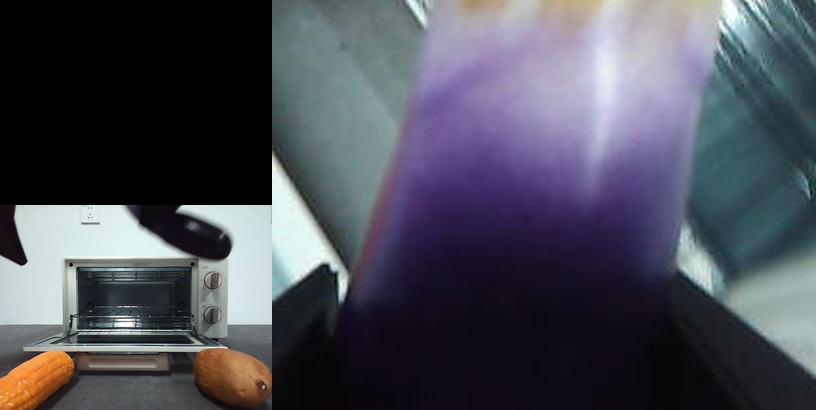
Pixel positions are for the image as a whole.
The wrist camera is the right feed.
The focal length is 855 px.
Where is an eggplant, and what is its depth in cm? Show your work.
Location: (566, 105)
Endpoints: (413, 93), (693, 144)
Size in the image = √((693 − 413)² + (144 − 93)²) = 285 px
True size ≈ 3.3 cm
Depth = focal length × true size ÷ size in the image = 855 × 3.3 ÷ 285 = 9.9 cm
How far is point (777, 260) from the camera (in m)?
0.332
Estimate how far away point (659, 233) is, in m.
0.096
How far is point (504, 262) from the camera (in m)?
0.091
